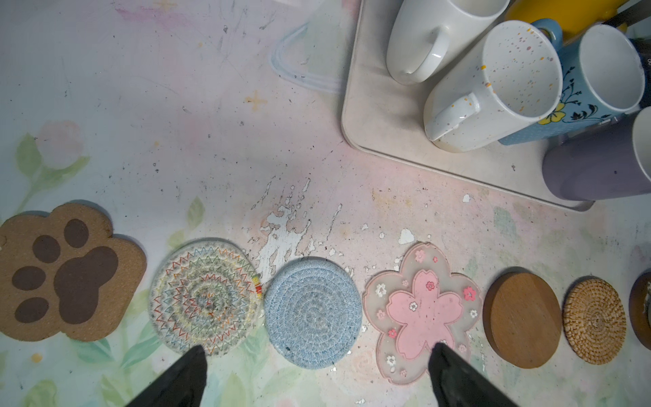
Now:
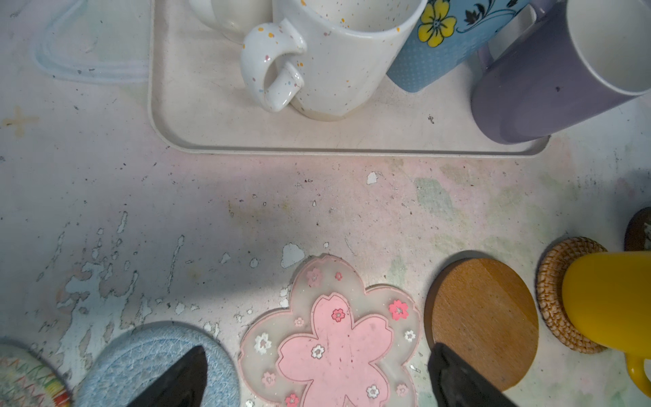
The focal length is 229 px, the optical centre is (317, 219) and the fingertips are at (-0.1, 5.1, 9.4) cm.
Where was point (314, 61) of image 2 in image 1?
[478, 119]
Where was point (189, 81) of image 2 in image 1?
[363, 100]
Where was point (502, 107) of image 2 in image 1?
[567, 172]
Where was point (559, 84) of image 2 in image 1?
[617, 170]
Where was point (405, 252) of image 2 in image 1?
[479, 256]
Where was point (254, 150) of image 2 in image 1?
[396, 158]
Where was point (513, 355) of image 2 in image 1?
[540, 346]
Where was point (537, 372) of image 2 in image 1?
[552, 365]
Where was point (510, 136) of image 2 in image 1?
[566, 194]
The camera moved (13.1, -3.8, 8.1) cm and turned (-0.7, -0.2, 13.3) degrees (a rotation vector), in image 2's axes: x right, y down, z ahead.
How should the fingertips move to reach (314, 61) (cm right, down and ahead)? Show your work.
Same point in image 1: (478, 119)
Lens distortion: small
With the camera's turn undone = (478, 119) rotated by (0.7, 0.2, -13.3) degrees = (452, 81)
Shift in x = 452 − 314 = 138 px
Pixels from centre = 452 − 317 = 135 px
Depth = (focal length × move right − pixels from centre × move ahead) ÷ shift = (229 × 13.1 − 135 × 8.1) ÷ 138 = (2999.9 − 1093.5) ÷ 138 = 1906.4 ÷ 138 = 13.8 cm
Right of the camera ≈ -0.2 cm
Down from the camera ≈ -9.0 cm
From the fingertips = (right, down, depth) − fingertips = (-0.2, -9.0, 13.8) − (-0.1, 5.1, 9.4) = (-0.1, -14.1, 4.4) cm
Would the fingertips close on that exact spot? no
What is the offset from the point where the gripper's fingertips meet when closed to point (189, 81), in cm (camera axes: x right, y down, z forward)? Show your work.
Same point in image 1: (363, 100)
Lens distortion: small
With the camera's turn undone = (363, 100) rotated by (0.7, 0.2, -13.3) degrees = (335, 89)
Shift in x = 335 − 189 = 146 px
Pixels from centre = 335 − 317 = 18 px
Depth = (focal length × move right − pixels from centre × move ahead) ÷ shift = (229 × 13.1 − 18 × 8.1) ÷ 146 = (2999.9 − 145.8) ÷ 146 = 2854.1 ÷ 146 = 19.5 cm
Right of the camera ≈ -10.9 cm
Down from the camera ≈ -11.1 cm
From the fingertips = (right, down, depth) − fingertips = (-10.9, -11.1, 19.5) − (-0.1, 5.1, 9.4) = (-10.8, -16.2, 10.1) cm
Would the fingertips close on that exact spot? no
